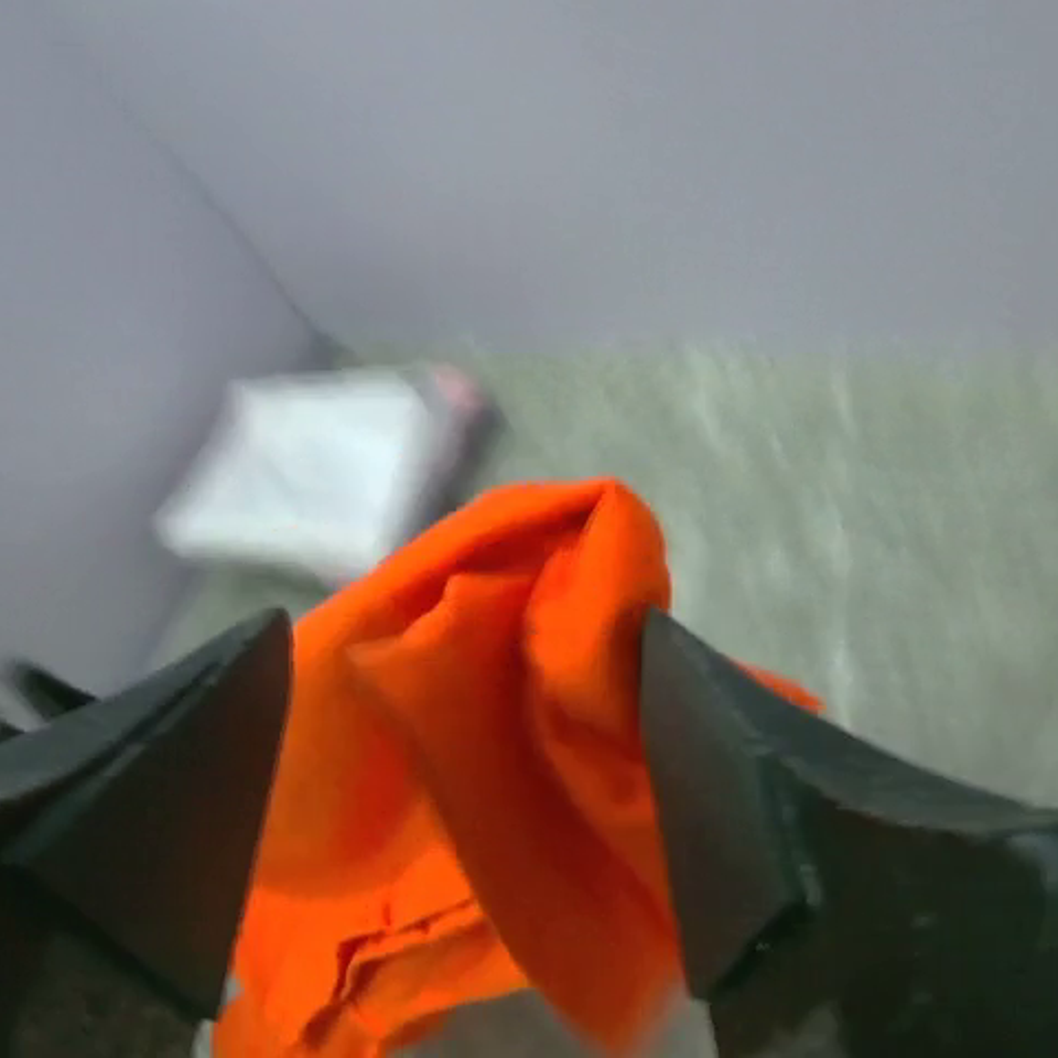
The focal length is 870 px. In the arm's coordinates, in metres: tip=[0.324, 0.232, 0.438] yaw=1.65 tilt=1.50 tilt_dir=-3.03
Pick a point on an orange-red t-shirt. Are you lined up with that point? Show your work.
Orange-red t-shirt: pixel (508, 728)
Spot straight below the gripper: (460, 633)
Gap right in the image ≈ 0.000 m
Gap up in the image ≈ -0.011 m
Image right, in the arm's axes = (cos(yaw), sin(yaw)) = (cos(1.65), sin(1.65)) = (-0.079, 0.997)
Image up, in the arm's axes = (-sin(yaw), cos(yaw)) = (-0.997, -0.079)
Move = gap right × image right + gap up × image up = 0.000 × (-0.079, 0.997) + (-0.011) × (-0.997, -0.079) = (0.011, 0.001) m
Goal = tip + move = (0.324, 0.232) + (0.011, 0.001) = (0.335, 0.233) m
Length of the move = √(0.011² + 0.001²) = 0.011 m
Lined up (within 0.02 m)? 0.011 < 0.02, so yes
